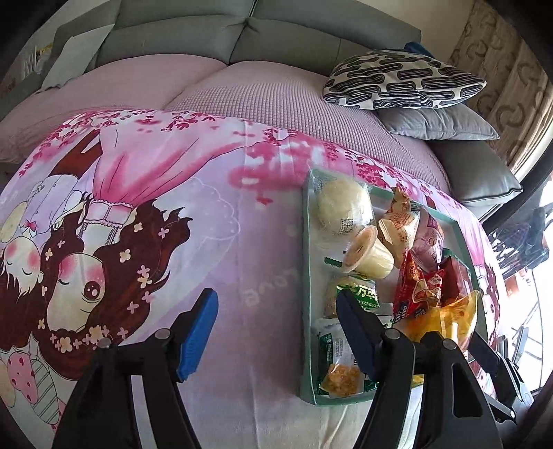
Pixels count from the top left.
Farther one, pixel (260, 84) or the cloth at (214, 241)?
Pixel (260, 84)

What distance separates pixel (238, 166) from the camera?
About 24.2 cm

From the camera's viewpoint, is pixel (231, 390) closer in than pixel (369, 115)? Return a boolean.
True

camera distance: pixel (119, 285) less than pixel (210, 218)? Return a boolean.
True

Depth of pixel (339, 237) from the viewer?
About 19.0 cm

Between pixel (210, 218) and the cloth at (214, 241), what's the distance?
About 2.7 cm

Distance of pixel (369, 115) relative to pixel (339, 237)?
About 41.2 cm

